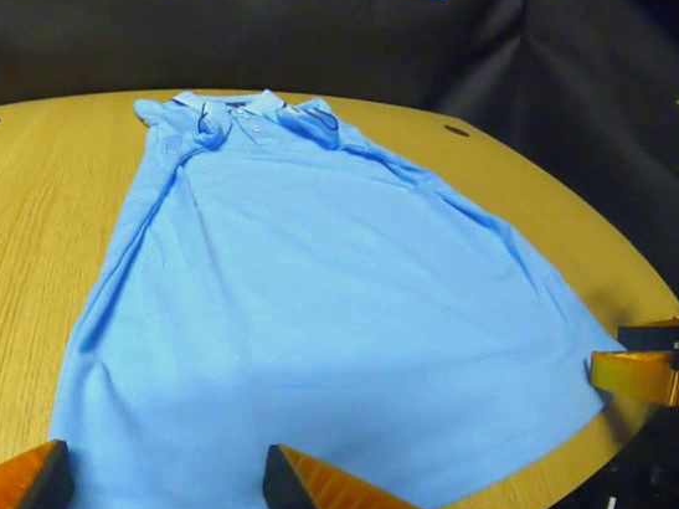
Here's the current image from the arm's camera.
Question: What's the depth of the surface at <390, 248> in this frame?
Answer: 28.3 centimeters

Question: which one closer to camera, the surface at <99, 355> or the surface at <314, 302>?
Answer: The surface at <99, 355>

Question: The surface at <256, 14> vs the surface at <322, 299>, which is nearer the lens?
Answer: The surface at <322, 299>

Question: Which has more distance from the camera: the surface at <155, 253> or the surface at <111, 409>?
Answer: The surface at <155, 253>

